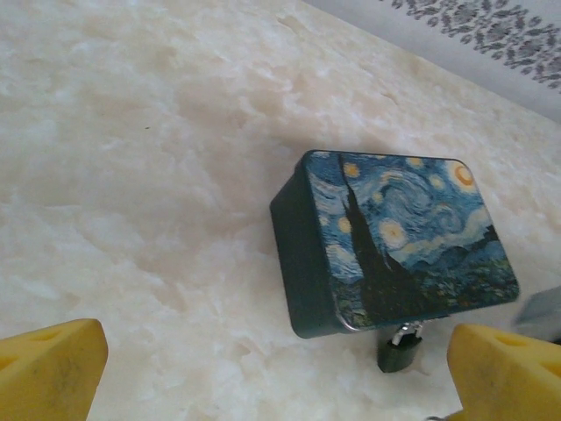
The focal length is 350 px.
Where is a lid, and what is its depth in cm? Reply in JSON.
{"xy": [415, 252], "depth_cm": 24.9}
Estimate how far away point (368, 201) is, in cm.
25.2
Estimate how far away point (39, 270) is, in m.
0.226
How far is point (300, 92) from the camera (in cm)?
38.5
